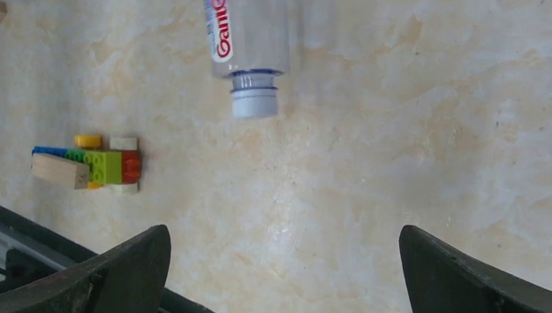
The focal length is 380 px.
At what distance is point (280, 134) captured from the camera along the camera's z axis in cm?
33.2

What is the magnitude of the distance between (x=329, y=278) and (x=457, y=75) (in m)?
0.18

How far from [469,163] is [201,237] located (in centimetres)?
25.6

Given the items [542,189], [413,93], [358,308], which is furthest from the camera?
[358,308]

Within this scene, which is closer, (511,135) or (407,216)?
(511,135)

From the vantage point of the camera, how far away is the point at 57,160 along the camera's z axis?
0.39 metres

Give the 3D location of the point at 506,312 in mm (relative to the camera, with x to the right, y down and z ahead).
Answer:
(46, 31, 72)

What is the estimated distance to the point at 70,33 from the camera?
486 mm

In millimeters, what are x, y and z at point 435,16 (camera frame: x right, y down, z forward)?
(111, -97, 264)

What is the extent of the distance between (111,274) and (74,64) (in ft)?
1.50

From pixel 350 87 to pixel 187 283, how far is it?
0.847 ft

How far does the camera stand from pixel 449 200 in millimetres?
261

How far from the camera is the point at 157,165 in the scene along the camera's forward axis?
1.355ft

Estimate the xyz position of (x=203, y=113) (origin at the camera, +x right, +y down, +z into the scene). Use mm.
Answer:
(-70, -41, 377)

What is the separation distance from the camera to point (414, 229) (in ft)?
0.44

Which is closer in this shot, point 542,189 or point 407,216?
point 542,189

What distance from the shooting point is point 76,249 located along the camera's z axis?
505 millimetres

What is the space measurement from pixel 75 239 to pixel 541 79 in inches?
20.69

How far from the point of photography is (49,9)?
50.6 centimetres

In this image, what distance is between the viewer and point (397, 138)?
280mm

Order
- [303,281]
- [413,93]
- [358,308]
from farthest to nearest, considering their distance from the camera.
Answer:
[303,281] > [358,308] > [413,93]

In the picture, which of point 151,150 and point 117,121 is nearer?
point 151,150

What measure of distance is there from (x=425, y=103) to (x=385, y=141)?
3.9cm
